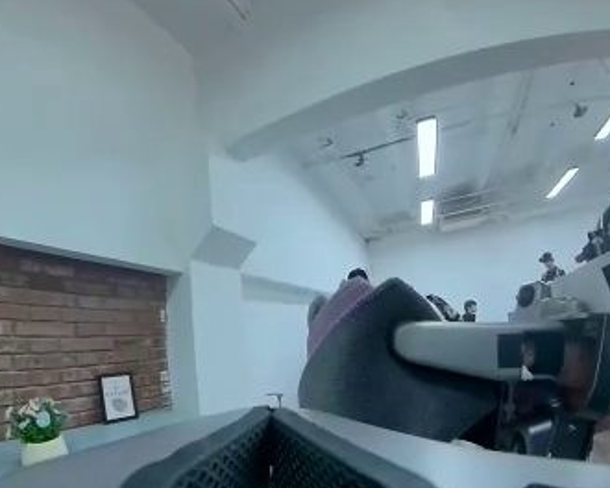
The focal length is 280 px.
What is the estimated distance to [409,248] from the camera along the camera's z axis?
5690 mm

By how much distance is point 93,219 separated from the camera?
92.5 cm

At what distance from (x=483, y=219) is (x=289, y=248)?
4.528 meters

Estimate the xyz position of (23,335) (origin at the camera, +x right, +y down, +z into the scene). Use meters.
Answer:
(-0.978, 0.305, 0.654)

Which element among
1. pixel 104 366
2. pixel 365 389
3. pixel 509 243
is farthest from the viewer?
pixel 509 243

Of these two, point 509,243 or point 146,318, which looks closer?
point 146,318

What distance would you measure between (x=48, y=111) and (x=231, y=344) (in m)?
1.419

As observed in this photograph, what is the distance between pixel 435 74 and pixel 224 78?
1271 millimetres

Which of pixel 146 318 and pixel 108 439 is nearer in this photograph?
pixel 108 439

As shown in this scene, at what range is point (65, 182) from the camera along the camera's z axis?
83.6 cm

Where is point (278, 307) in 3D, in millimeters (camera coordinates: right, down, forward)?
(-239, 583, 2493)

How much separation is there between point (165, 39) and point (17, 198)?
1.582 meters

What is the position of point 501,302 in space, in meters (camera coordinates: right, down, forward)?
(3.751, 1.021, 4.763)

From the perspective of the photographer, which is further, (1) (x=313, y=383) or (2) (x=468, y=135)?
(2) (x=468, y=135)

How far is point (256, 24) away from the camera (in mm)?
1679

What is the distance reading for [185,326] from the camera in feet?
4.087

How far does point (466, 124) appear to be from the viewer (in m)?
3.389

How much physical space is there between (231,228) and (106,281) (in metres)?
0.679

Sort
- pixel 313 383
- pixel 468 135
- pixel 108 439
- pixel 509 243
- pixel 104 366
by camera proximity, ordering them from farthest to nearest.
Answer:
1. pixel 509 243
2. pixel 468 135
3. pixel 104 366
4. pixel 108 439
5. pixel 313 383

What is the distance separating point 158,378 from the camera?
1.147m

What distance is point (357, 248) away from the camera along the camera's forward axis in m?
5.458

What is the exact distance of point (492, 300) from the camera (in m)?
4.835

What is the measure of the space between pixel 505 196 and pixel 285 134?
5258mm
